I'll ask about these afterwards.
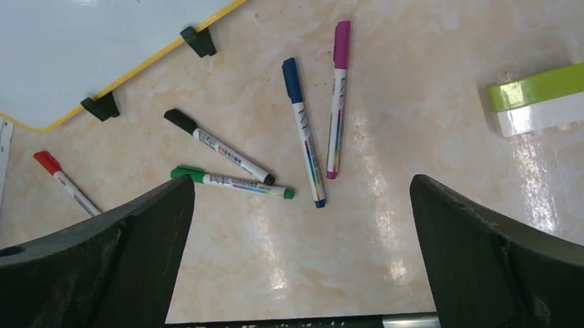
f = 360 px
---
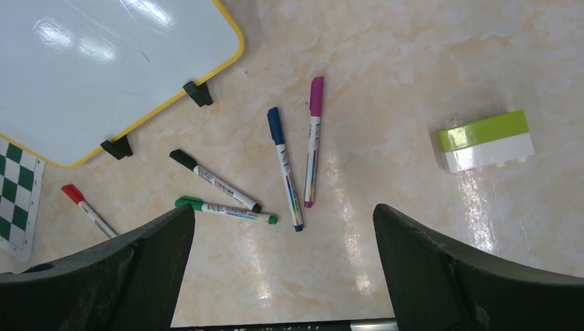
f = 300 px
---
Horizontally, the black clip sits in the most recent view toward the left.
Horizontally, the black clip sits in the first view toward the left.
